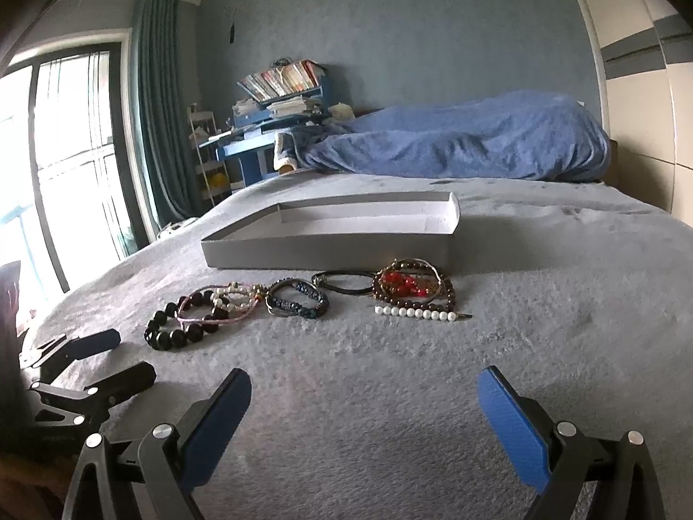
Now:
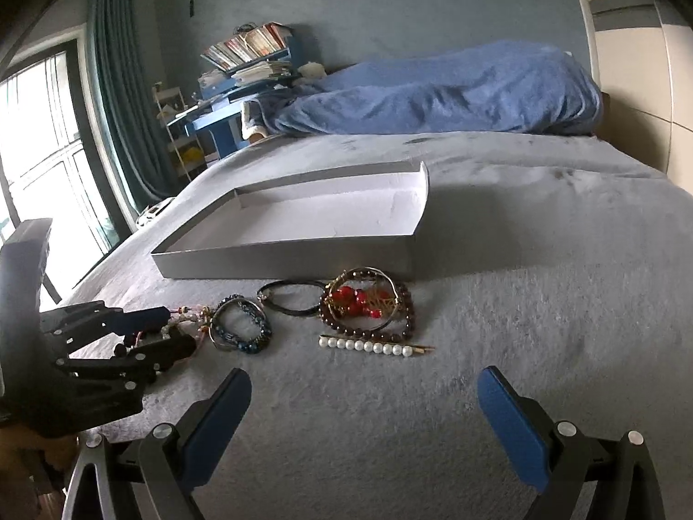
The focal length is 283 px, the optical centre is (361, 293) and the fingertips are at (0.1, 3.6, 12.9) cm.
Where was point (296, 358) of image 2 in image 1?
[355, 321]
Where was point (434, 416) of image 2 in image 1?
[480, 355]
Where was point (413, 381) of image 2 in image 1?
[458, 335]
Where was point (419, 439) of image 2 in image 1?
[470, 372]
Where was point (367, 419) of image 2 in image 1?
[425, 359]
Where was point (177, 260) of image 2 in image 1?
[227, 248]
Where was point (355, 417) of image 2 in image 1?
[414, 358]
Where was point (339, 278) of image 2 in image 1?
[389, 267]
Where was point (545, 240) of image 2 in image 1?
[555, 252]
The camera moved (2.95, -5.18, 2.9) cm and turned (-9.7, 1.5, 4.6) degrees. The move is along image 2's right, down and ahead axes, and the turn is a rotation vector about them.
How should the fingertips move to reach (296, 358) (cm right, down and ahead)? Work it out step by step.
In image 1: (355, 321)
Lens distortion: small
With the camera's turn undone = (355, 321) rotated by (9.7, -1.5, -4.6) degrees = (348, 274)
Parallax in y = 274 - 358 = -84 px
Pixels from centre = 274 - 293 = -19 px
Depth = (focal length * move down - pixels from centre * move ahead) / parallax = (283 * (-5.18) - (-19) * 2.9) / (-84) = (-1465.94 - (-55.1)) / (-84) = -1410.84 / (-84) = 16.8 cm
Right of the camera ~ -4.0 cm
Down from the camera ~ 4.0 cm
From the fingertips = (right, down, depth) - fingertips = (-4.0, 4.0, 16.8) - (0.1, 3.6, 12.9) = (-4.1, 0.4, 3.9) cm
If I closed now, would that point be between the fingertips? no
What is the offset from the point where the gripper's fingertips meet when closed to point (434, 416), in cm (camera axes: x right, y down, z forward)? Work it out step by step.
In image 1: (480, 355)
Lens distortion: small
With the camera's turn undone = (480, 355) rotated by (9.7, -1.5, -4.6) degrees = (472, 297)
Parallax in y = 297 - 416 = -119 px
Pixels from centre = 297 - 293 = 4 px
Depth = (focal length * move down - pixels from centre * move ahead) / parallax = (283 * (-5.18) - 4 * 2.9) / (-119) = (-1465.94 - 11.6) / (-119) = -1477.54 / (-119) = 12.4 cm
Right of the camera ~ 3.5 cm
Down from the camera ~ 6.0 cm
From the fingertips = (right, down, depth) - fingertips = (3.5, 6.0, 12.4) - (0.1, 3.6, 12.9) = (3.4, 2.4, -0.5) cm
If I closed now, would that point be between the fingertips? no
